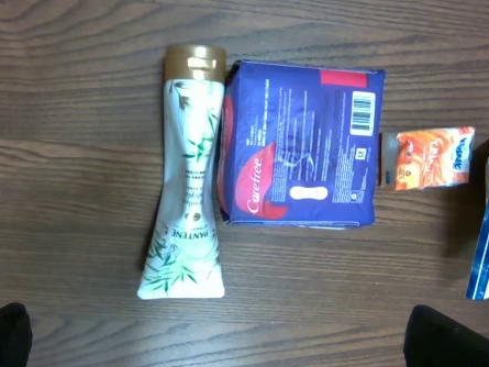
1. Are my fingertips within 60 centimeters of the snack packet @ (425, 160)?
Yes
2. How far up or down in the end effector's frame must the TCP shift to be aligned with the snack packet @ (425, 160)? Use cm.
Down by 3.3 centimeters
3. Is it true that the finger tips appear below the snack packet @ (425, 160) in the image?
Yes
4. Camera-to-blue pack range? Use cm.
26.8 centimeters
